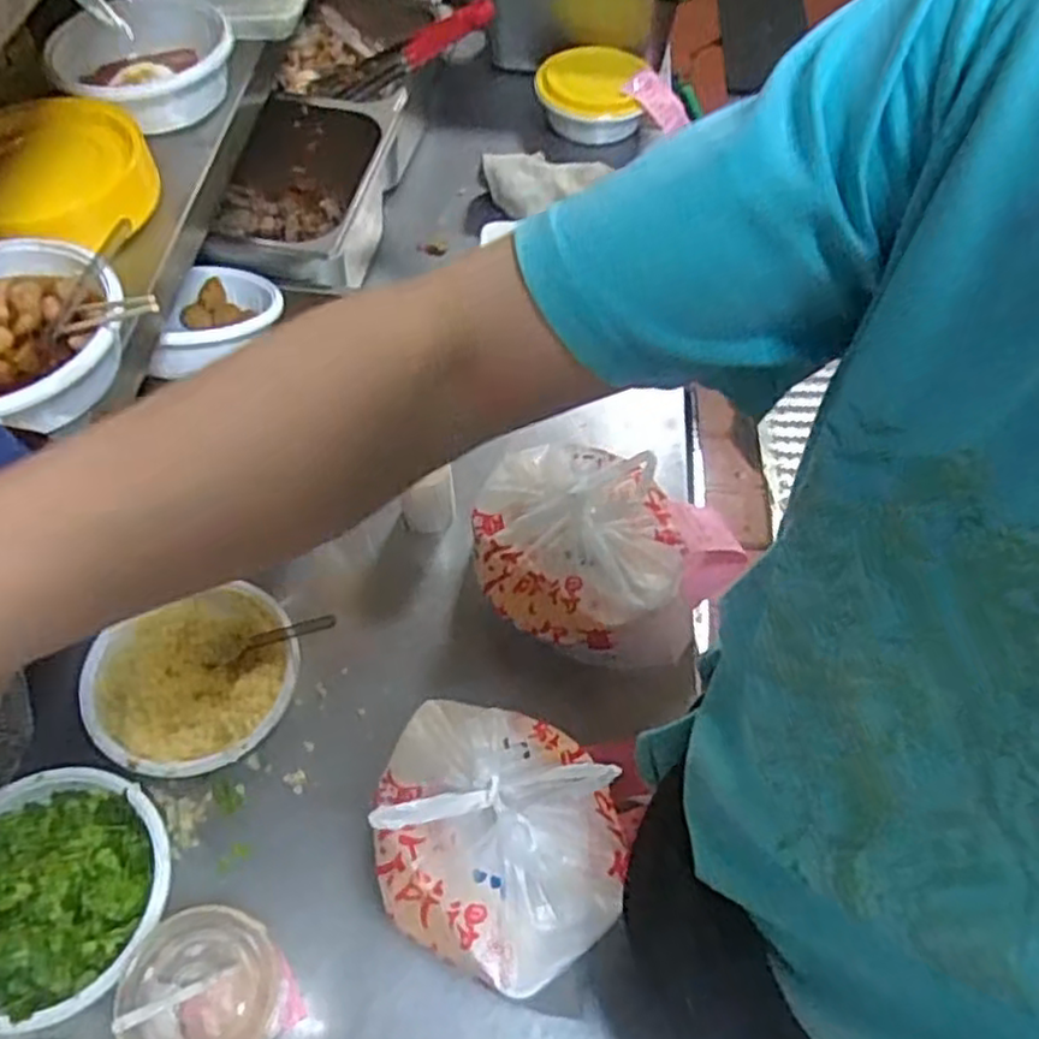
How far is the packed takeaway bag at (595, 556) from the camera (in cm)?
71.8
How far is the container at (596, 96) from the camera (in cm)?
119.7
